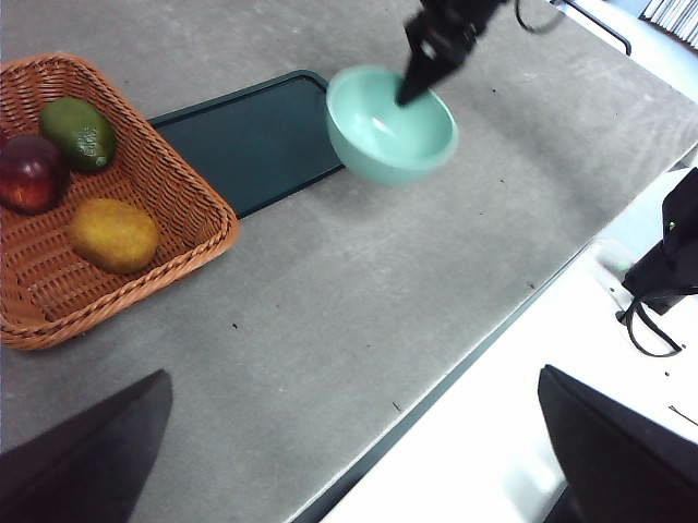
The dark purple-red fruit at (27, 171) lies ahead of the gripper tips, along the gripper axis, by 305 mm.
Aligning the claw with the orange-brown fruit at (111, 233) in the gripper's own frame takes 199 mm left and 48 mm down.
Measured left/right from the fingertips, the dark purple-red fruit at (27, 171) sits 273 mm left.
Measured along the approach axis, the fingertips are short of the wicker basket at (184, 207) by 336 mm.
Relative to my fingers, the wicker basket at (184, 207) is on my left.
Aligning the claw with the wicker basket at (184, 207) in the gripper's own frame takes 158 mm left and 41 mm down.
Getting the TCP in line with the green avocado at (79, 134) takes 251 mm left and 22 mm up.
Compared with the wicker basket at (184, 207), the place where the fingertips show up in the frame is lower.
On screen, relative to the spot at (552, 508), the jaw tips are higher.
